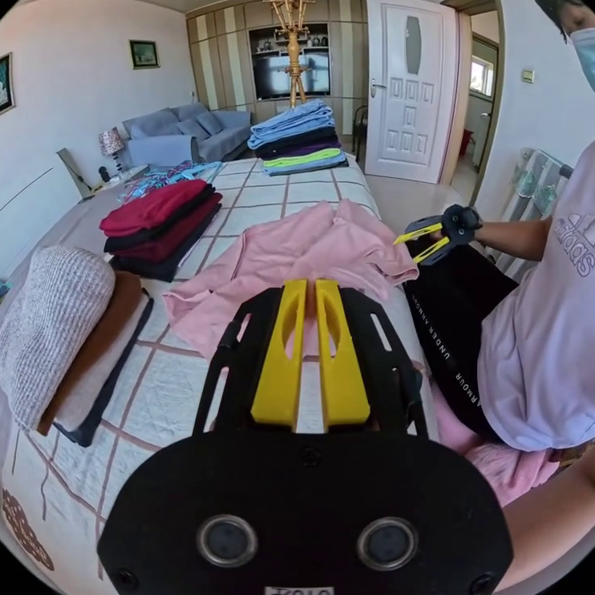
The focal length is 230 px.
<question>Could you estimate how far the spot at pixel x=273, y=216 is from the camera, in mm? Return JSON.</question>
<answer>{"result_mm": 897}</answer>
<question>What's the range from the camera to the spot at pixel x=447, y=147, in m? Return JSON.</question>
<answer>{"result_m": 2.341}</answer>
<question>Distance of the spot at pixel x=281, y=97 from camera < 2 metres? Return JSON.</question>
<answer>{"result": false}</answer>
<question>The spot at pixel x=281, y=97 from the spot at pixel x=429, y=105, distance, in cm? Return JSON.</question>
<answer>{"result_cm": 302.7}</answer>
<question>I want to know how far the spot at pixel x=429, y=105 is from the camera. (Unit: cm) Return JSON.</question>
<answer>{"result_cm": 195.4}</answer>
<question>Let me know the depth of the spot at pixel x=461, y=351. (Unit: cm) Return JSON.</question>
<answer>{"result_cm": 53.9}</answer>
